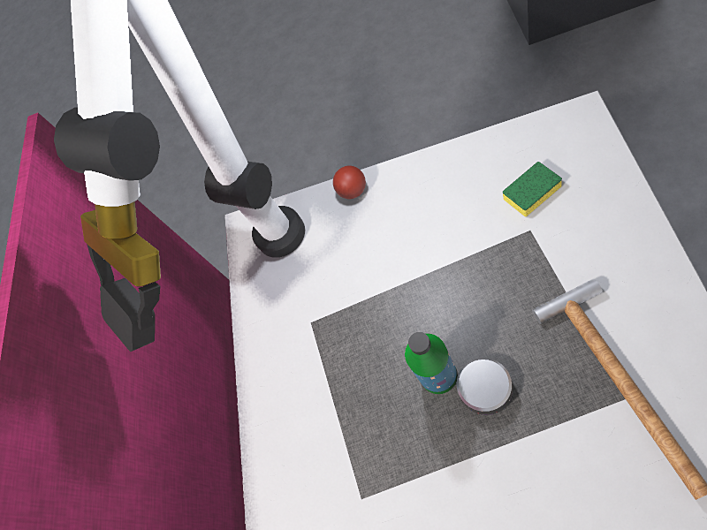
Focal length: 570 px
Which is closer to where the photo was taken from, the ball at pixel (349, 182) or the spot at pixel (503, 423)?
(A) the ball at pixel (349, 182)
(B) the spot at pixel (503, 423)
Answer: B
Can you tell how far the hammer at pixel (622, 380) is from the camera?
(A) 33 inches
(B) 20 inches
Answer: A
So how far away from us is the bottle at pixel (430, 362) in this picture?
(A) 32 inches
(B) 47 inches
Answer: A
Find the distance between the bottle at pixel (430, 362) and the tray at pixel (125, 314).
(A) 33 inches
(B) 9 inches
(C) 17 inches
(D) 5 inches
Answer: C
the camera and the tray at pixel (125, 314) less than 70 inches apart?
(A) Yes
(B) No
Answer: A
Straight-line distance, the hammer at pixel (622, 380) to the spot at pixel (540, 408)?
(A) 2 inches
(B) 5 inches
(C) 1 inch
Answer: B
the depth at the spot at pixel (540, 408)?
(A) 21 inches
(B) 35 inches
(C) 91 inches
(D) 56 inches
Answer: B
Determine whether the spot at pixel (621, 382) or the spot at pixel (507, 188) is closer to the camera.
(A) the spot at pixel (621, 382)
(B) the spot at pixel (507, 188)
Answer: A
